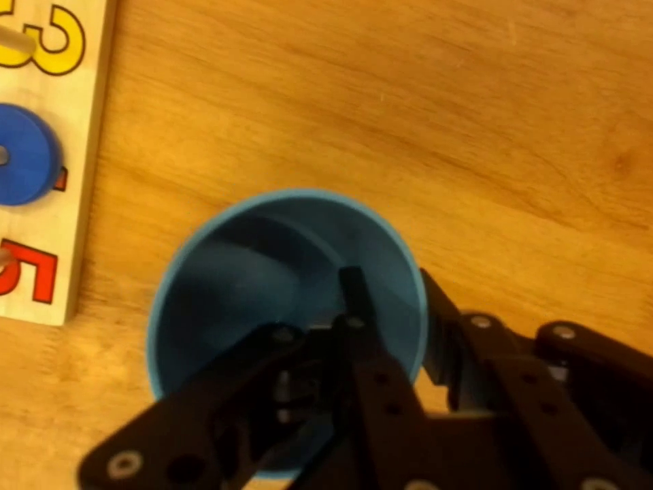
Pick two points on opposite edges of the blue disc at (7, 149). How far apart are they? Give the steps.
True size ≈ 3.9 cm
Edge pixels: (2, 103), (13, 205)
Size in pixels = √((13 - 2)² + (205 - 103)²) = 103 px
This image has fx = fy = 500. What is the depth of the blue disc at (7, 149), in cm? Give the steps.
Depth = focal length × true size / size in pixels = 500 × 3.9 / 103 = 18.9 cm
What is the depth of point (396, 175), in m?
0.21
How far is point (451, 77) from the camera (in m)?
0.21
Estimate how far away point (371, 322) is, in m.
0.13
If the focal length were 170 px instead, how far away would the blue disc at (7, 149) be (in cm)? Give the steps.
Depth = focal length × true size / size in pixels = 170 × 3.9 / 103 = 6.4 cm
